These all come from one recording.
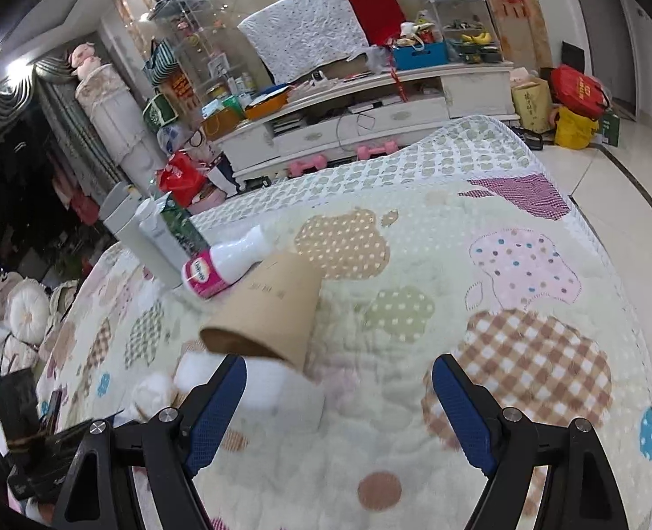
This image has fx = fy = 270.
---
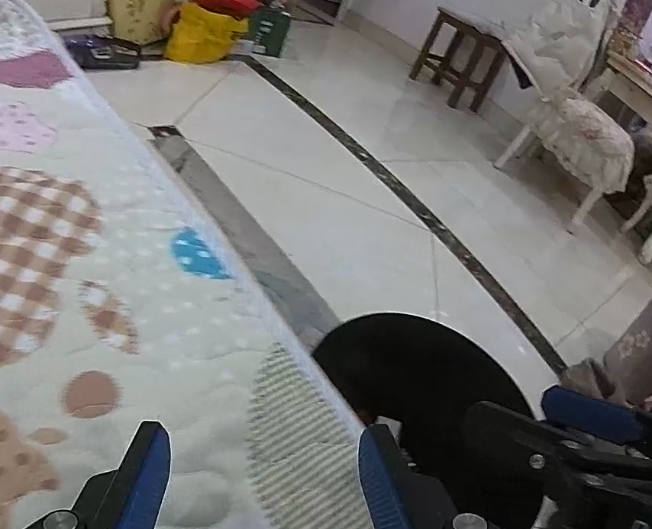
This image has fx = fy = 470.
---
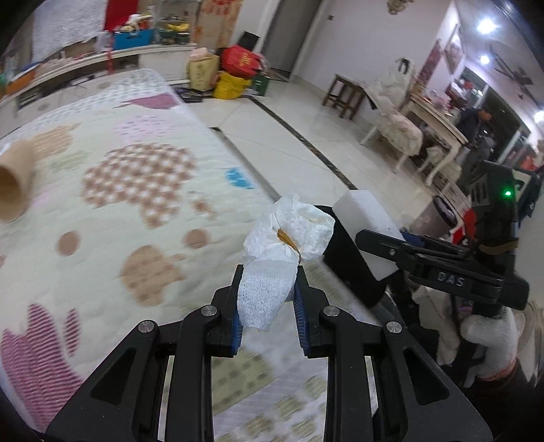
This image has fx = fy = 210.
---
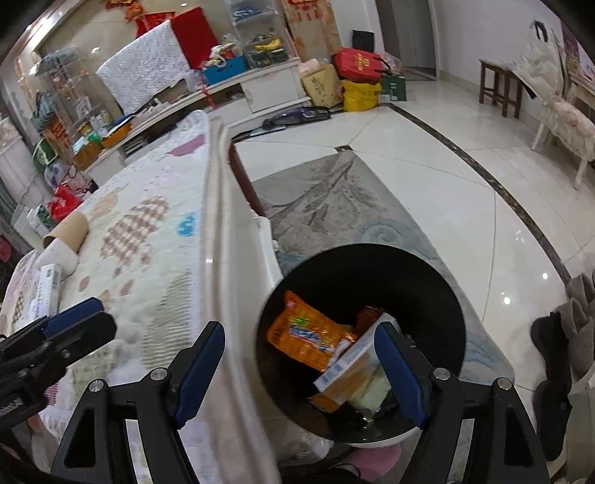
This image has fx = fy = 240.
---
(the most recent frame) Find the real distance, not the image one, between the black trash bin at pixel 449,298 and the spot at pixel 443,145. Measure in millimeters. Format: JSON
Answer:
{"value_mm": 1262}
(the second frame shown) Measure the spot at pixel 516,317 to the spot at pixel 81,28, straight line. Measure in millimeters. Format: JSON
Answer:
{"value_mm": 1719}
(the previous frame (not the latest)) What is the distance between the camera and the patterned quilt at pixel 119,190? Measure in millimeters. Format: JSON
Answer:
{"value_mm": 168}
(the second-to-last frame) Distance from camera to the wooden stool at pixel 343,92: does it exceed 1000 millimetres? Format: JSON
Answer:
{"value": true}
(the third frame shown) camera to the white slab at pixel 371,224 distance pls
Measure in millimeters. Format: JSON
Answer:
{"value_mm": 173}
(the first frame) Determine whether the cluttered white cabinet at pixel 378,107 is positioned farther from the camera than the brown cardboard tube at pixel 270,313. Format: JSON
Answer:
{"value": true}
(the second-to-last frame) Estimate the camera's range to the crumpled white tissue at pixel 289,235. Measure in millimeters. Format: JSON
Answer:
{"value_mm": 113}
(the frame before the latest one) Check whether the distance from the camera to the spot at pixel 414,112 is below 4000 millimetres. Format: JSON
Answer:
{"value": true}
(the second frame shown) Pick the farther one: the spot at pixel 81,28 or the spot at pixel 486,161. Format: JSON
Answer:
{"value": "spot at pixel 486,161"}
